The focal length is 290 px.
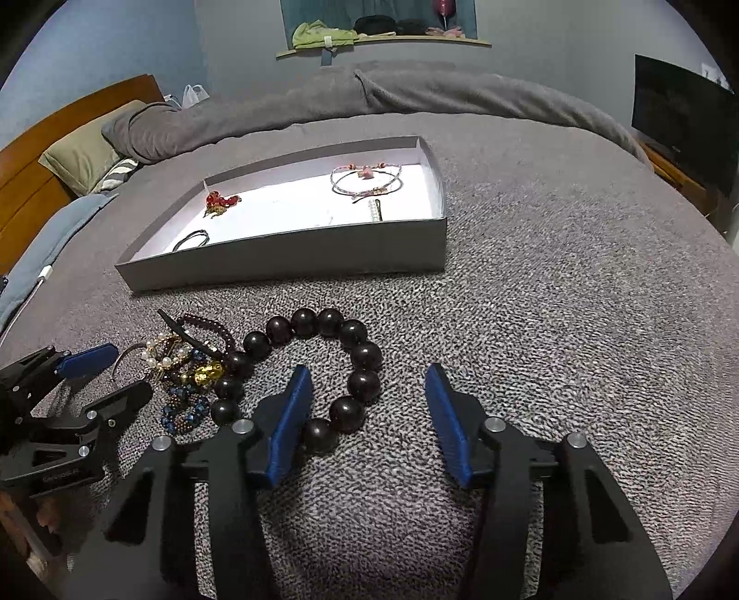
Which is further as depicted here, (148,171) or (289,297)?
(148,171)

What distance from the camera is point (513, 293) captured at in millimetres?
146

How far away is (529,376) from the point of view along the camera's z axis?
0.362ft

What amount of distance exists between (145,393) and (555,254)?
284 mm

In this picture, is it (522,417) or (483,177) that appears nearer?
(522,417)

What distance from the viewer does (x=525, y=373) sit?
0.366ft

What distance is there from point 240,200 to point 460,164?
268mm

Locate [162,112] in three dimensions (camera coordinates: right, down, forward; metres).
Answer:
(-0.900, -0.842, 0.793)

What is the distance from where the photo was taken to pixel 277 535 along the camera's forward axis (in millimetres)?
79

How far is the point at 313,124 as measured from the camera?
574 mm

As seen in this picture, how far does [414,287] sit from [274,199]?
0.207m

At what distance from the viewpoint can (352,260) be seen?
6.58 inches

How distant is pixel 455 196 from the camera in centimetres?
23.6

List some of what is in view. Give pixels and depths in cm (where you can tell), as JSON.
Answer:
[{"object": "tray", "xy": [296, 268], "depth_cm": 17.5}, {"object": "big dark-bead bracelet", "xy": [324, 363]}, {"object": "red ornament", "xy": [218, 200], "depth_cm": 30.3}]

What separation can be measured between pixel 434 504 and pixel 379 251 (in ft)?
0.429

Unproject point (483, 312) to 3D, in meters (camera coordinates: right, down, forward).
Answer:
(0.062, 0.005, 0.141)

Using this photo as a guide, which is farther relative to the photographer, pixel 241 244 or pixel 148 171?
pixel 148 171

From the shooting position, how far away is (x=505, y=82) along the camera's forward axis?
0.479m
